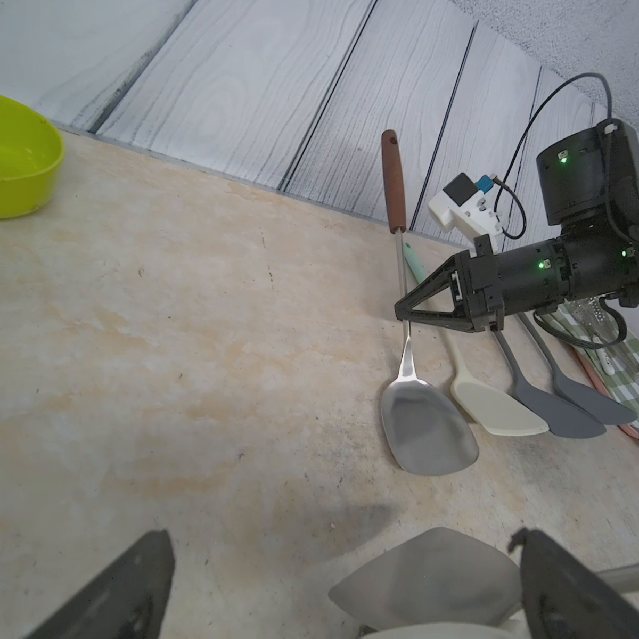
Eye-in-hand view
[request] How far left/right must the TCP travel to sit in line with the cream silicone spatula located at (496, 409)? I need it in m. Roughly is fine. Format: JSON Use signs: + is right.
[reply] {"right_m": 0.17}
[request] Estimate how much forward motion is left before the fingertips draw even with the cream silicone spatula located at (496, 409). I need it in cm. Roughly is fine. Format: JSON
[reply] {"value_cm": 24}
